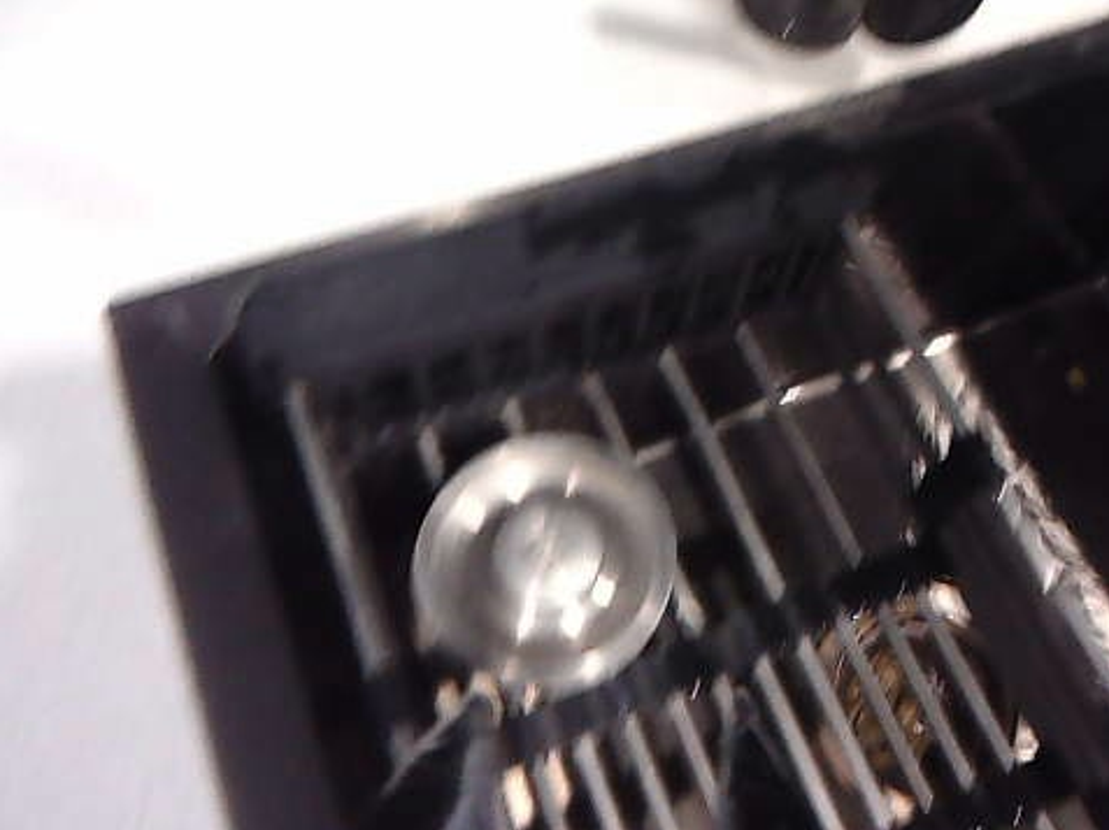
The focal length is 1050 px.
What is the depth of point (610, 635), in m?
0.34
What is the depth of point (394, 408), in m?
0.36
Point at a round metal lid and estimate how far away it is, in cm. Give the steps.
Position in the image: (545, 554)
Edges: (436, 501), (656, 622)
Span in the image = sqrt((656 - 436)**2 + (622 - 501)**2) = 251 px
Real span ~ 8.4 cm
Depth = focal length * real span / span in the image = 1050 * 8.4 / 251 = 35.1 cm
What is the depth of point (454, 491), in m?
0.36
